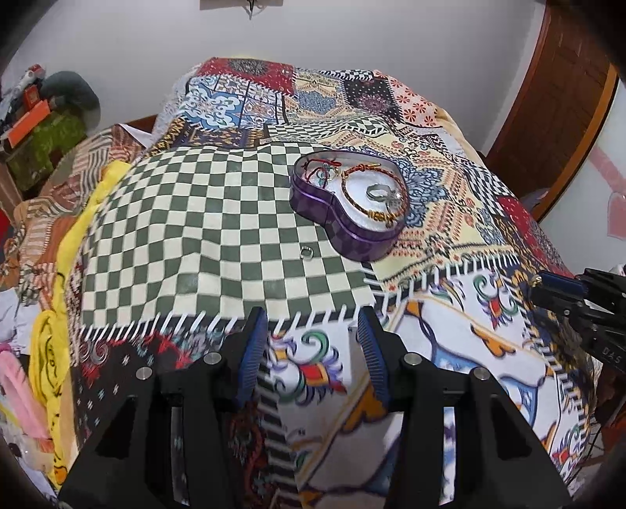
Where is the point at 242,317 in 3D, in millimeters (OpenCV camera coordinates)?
(-43, 39, 137)

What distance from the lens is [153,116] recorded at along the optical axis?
0.576 m

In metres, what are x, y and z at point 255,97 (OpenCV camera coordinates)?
(-0.118, -0.316, 0.408)

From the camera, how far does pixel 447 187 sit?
21.5cm

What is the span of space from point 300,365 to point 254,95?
1.603ft

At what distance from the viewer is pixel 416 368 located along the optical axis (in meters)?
0.072

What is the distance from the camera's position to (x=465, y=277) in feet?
0.488

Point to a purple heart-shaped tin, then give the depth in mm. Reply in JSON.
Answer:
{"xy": [313, 202], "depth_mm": 181}

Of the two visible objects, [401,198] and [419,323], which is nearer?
[419,323]

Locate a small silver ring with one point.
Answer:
[306, 253]

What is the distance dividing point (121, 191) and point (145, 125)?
0.674 metres

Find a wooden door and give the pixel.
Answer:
[563,98]

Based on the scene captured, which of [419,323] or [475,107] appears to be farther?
[475,107]

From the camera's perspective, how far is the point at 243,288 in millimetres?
153

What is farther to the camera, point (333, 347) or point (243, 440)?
point (333, 347)

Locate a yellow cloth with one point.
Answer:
(71,253)

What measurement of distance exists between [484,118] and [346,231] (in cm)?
223.1

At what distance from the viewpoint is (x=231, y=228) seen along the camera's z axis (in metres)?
0.178

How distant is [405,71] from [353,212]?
1555 millimetres

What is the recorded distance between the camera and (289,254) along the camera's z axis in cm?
17.7

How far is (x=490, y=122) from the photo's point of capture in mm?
1461
